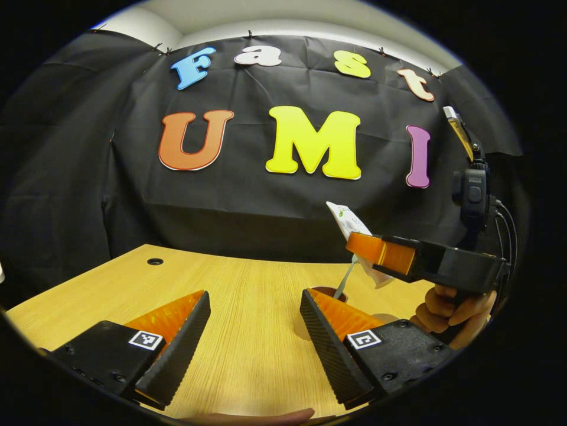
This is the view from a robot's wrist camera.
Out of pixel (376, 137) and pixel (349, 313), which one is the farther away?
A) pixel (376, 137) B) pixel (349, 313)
A) pixel (376, 137)

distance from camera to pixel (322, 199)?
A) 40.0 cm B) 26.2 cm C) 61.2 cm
C) 61.2 cm

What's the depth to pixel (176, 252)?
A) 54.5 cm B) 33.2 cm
A) 54.5 cm

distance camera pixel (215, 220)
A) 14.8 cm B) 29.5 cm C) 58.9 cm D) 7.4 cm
C) 58.9 cm

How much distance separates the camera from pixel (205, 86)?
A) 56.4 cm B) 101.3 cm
A) 56.4 cm

